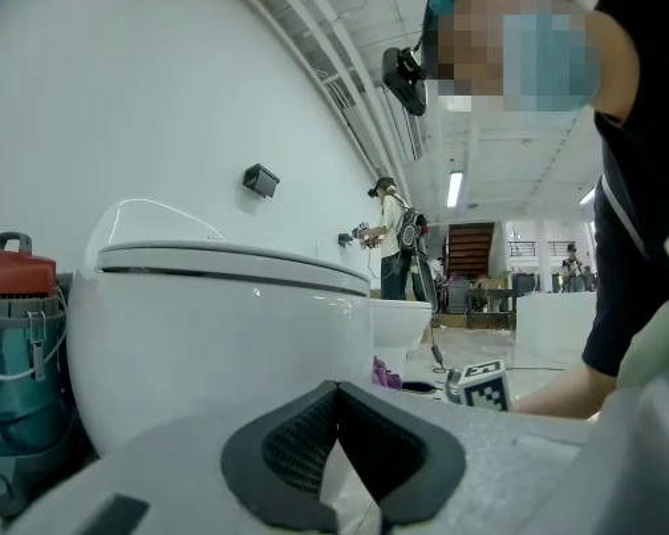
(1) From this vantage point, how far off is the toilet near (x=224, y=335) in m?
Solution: approx. 0.12 metres
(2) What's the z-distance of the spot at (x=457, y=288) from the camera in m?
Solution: approx. 4.59 metres
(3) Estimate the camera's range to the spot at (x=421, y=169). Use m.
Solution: approx. 3.37 metres
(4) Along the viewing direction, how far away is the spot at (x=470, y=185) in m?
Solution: approx. 3.43 metres
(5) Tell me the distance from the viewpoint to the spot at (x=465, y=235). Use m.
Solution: approx. 5.21 metres
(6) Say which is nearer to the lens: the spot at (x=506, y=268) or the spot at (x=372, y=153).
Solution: the spot at (x=372, y=153)
